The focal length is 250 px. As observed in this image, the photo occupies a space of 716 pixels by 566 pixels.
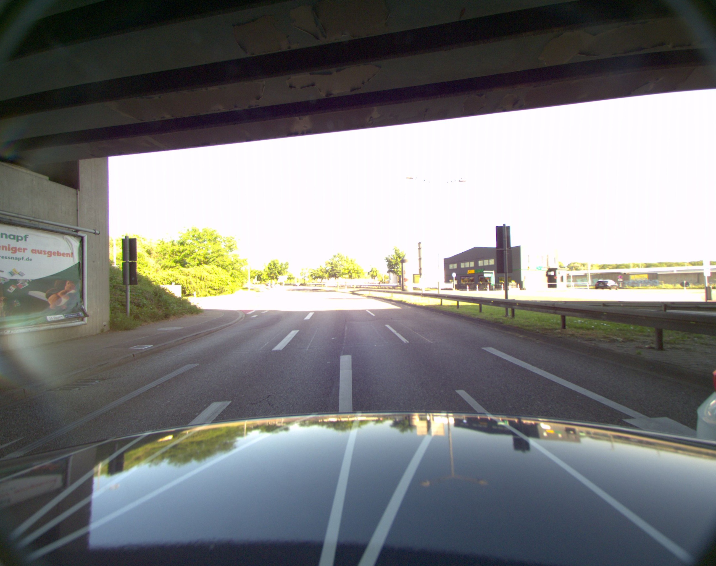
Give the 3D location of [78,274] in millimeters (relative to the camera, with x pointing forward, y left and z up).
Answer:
(7440, 8310, 327)

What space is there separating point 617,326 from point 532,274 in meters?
44.0

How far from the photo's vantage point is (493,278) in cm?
4208

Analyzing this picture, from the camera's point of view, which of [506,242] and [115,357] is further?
[506,242]

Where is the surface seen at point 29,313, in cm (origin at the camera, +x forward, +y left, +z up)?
(634, 831, -69)

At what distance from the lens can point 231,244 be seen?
5566cm

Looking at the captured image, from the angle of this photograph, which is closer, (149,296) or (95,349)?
(95,349)

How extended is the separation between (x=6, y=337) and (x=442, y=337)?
35.8 ft

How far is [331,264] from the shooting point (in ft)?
194

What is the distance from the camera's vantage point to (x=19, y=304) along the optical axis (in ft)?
20.2

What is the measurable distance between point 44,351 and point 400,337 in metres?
9.55

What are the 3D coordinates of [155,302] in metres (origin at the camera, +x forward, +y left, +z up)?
(12.41, 10.05, -0.82)

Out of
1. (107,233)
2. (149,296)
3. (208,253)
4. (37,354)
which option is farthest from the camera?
(208,253)

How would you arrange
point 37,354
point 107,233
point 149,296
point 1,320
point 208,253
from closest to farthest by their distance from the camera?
point 1,320
point 37,354
point 107,233
point 149,296
point 208,253

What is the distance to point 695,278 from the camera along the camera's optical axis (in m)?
58.3

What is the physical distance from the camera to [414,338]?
25.0ft

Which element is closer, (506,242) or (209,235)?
(506,242)

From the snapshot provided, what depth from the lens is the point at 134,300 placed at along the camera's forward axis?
11201 millimetres

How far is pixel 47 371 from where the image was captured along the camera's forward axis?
502cm

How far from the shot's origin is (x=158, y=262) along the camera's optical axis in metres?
50.9

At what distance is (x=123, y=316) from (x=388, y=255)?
4874 centimetres

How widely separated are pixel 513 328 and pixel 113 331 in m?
13.1

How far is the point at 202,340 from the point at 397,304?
13.9 metres
